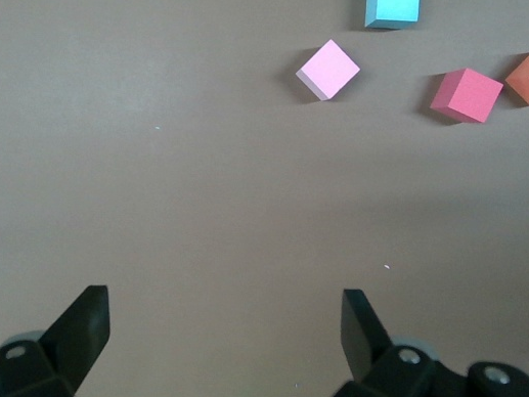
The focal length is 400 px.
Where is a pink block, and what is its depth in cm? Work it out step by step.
Pixel: (327, 71)
Endpoints: (313, 56), (342, 86)
Span in pixels = sqrt((342 - 313)^2 + (86 - 56)^2) = 42 px
Real span: about 5.9 cm
Depth = focal length * real span / span in pixels = 400 * 5.9 / 42 = 56.2 cm
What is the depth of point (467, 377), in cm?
10.1
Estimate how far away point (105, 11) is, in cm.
60.9
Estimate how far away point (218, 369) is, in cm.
67.6
